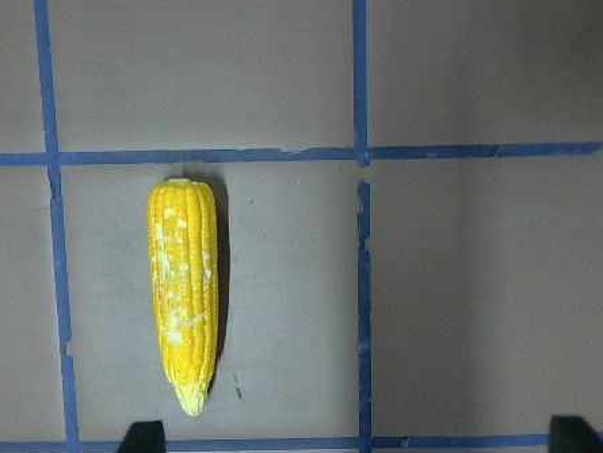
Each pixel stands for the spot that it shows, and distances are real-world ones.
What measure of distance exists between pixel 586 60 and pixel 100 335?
42.8 centimetres

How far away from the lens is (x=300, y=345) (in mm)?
501

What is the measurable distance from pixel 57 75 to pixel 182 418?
0.936ft

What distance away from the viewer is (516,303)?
0.493 meters

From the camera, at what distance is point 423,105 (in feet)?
1.531

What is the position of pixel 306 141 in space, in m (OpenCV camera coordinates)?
(0.004, -0.064, 0.473)

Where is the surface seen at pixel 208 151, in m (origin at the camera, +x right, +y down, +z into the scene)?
(-0.071, -0.057, 0.475)

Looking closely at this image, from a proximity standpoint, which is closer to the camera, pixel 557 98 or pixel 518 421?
pixel 557 98

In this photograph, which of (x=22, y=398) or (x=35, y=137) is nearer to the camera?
(x=35, y=137)

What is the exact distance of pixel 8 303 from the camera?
497 millimetres

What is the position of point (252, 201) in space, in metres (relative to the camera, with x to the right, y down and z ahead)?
(-0.038, -0.019, 0.482)

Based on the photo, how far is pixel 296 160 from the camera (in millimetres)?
475

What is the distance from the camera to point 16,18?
0.458 meters

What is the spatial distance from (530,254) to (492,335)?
0.233 ft

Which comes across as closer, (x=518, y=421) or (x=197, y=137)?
(x=197, y=137)

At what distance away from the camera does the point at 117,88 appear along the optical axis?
1.531ft

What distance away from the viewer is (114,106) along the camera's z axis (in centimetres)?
46.9

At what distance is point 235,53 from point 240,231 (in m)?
0.134

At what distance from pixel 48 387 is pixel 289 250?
224mm

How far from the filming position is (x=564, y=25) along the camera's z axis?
1.494ft

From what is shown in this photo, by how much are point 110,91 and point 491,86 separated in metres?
0.285
